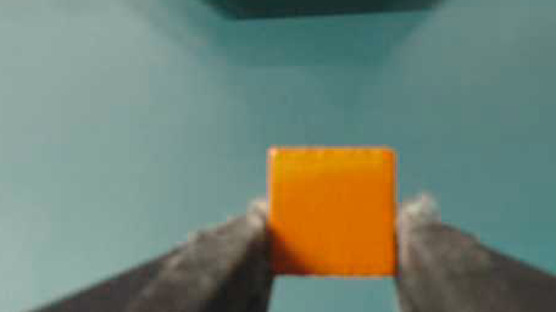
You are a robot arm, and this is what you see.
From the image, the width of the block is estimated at 2 cm.
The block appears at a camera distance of 14 cm.
